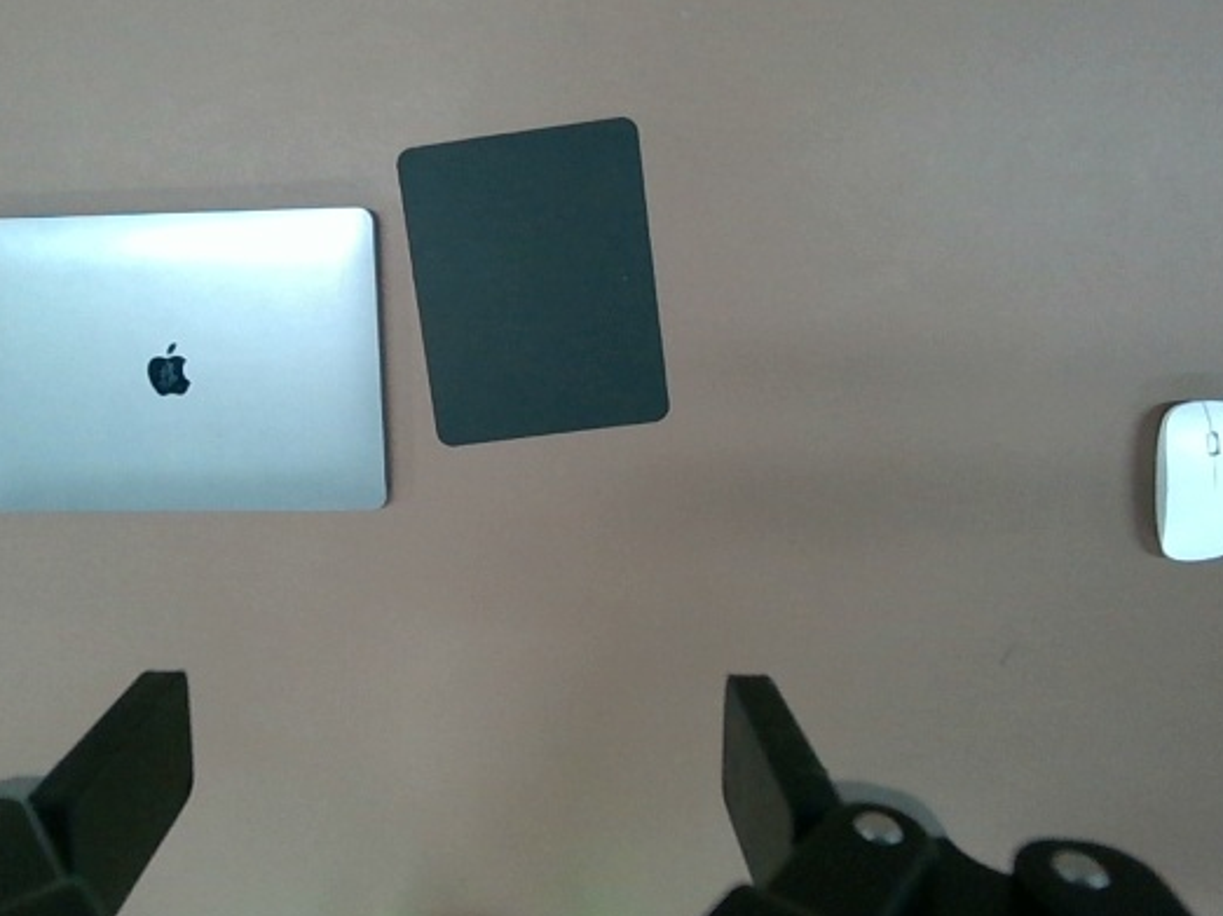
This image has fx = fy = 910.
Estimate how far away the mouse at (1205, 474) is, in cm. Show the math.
Physical span ≈ 10.9 cm
Edges: (1205, 401), (1205, 558)
Apparent span = 558 − 401 = 157 px
Distance = focal length × physical span ÷ apparent span = 910 × 10.9 ÷ 157 = 63.2 cm
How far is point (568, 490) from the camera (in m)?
0.647
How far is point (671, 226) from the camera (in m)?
0.615
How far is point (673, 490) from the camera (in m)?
0.643
